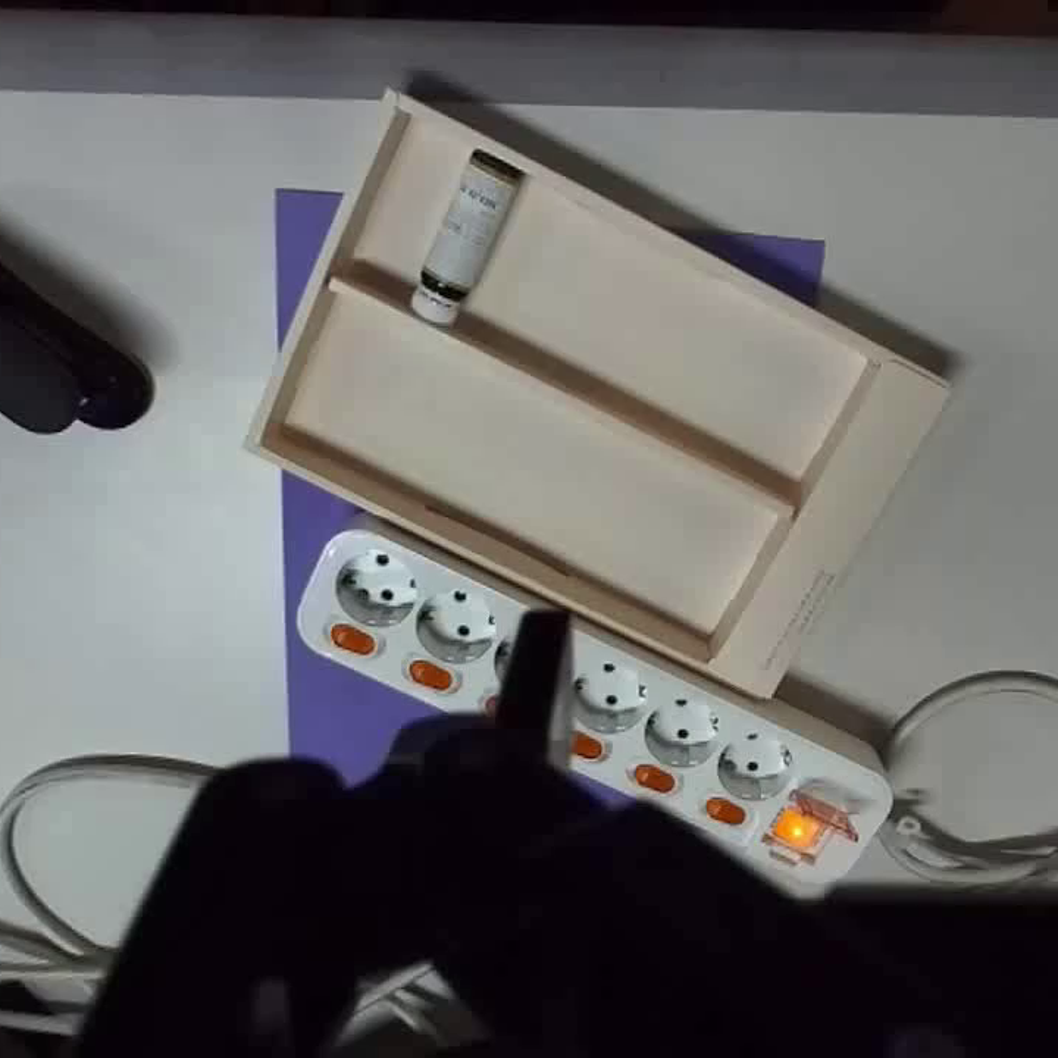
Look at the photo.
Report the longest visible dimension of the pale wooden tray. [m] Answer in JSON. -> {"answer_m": 0.288}
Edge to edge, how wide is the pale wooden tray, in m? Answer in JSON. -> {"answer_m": 0.185}
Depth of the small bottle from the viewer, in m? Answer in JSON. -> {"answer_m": 0.481}
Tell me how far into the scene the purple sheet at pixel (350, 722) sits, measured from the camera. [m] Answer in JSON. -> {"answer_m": 0.587}
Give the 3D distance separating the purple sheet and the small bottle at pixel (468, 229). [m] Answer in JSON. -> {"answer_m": 0.273}
